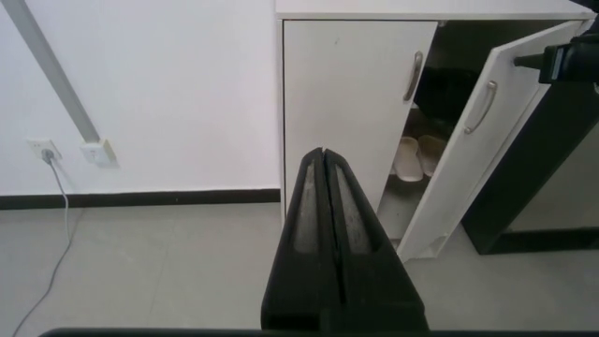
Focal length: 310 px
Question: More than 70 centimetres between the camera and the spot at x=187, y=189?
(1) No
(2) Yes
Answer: 2

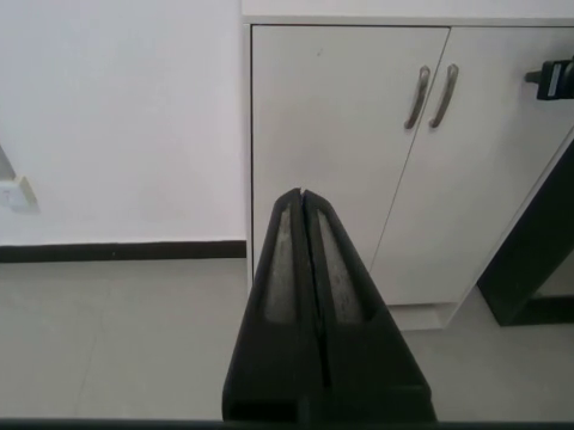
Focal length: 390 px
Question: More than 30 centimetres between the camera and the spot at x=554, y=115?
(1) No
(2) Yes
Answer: 2

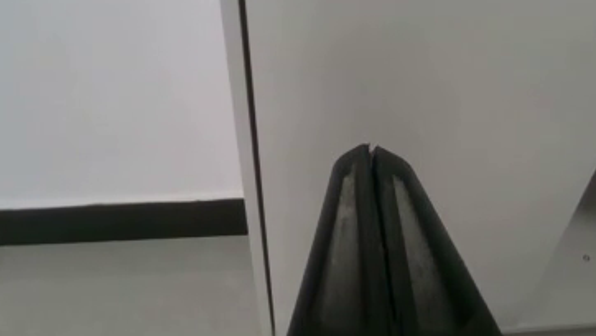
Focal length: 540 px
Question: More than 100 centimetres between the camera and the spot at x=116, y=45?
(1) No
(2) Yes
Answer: 1

